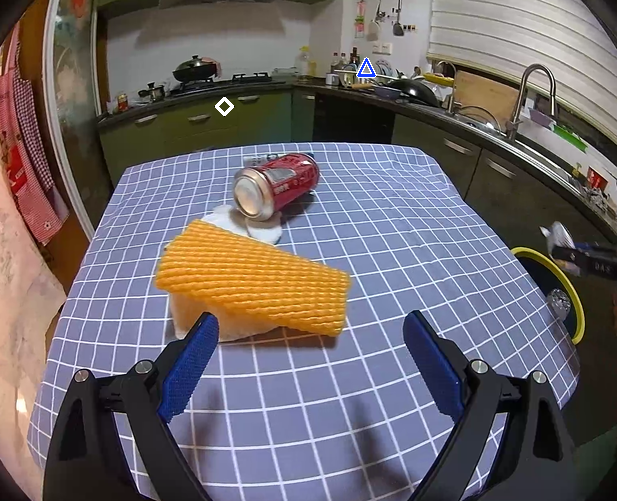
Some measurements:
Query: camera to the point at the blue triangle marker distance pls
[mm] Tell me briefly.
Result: Close to 1296 millimeters.
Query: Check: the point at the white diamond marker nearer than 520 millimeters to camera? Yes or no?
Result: No
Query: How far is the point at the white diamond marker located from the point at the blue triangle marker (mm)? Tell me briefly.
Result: Roughly 968 millimeters.
